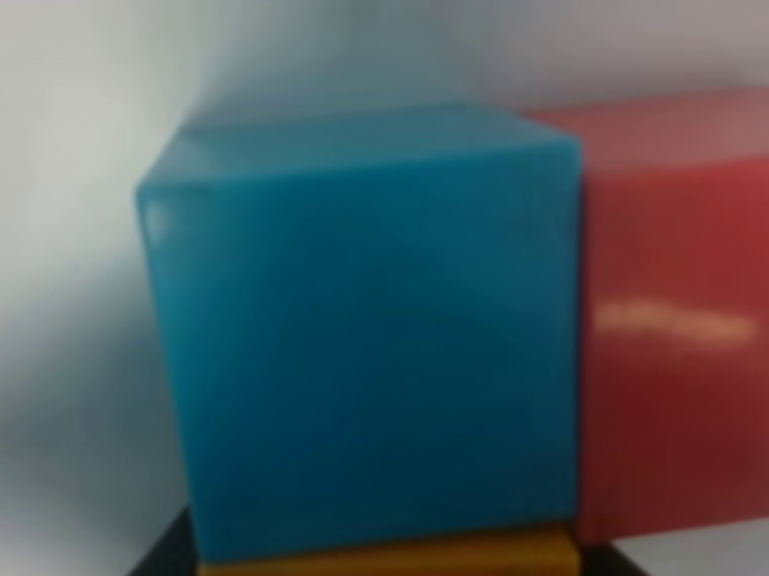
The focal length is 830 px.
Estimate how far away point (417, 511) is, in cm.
10.1
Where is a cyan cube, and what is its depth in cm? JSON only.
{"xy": [363, 275], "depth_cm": 8.9}
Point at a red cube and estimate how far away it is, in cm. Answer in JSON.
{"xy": [677, 166], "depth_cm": 8.8}
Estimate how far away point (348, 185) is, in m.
0.085
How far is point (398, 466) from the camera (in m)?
0.098
